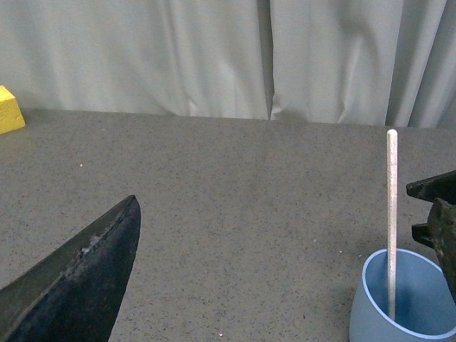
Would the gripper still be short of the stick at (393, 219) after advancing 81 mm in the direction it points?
yes
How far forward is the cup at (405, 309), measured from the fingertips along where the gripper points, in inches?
5.0 in from the fingertips.
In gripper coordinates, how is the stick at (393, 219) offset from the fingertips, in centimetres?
Go 10.8 cm to the right, 12.7 cm down and 13.5 cm forward.
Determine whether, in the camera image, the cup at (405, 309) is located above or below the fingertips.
The cup at (405, 309) appears below the fingertips in the camera image.
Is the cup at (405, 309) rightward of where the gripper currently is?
yes
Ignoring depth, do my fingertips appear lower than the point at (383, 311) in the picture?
No.
